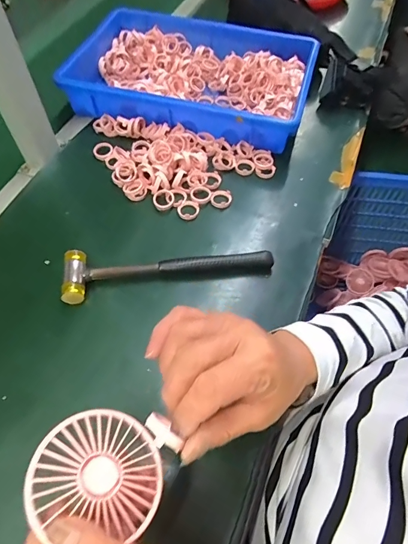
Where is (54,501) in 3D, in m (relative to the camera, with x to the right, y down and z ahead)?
(-0.093, 0.142, 0.220)

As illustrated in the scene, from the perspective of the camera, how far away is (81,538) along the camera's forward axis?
204 millimetres

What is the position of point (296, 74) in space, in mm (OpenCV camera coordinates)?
(147, -313, 582)

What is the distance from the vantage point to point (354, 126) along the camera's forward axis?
59.0cm

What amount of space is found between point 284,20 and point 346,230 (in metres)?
0.722

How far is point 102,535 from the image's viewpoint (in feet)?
0.684

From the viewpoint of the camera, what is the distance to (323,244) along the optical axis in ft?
1.502

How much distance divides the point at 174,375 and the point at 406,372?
17.1 centimetres

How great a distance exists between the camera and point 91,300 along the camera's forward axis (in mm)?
413

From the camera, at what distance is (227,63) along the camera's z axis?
598mm

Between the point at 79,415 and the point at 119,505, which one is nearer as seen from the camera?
the point at 119,505

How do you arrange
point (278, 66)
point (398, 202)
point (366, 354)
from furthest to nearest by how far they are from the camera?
point (398, 202) → point (278, 66) → point (366, 354)

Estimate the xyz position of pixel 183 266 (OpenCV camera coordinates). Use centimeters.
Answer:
(-2.4, -0.6, 41.7)

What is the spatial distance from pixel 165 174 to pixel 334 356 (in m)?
0.320

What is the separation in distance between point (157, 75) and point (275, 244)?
0.351 m

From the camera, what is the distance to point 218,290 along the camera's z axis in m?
0.416

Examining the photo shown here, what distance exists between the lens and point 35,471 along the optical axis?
22.6 centimetres

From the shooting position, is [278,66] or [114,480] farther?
[278,66]

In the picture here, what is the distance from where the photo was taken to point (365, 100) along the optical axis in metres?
0.603

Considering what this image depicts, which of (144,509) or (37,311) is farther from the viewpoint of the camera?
(37,311)

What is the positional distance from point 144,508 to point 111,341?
0.643 ft

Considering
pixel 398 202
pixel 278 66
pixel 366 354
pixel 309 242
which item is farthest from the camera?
pixel 398 202

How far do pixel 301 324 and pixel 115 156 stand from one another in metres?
0.357
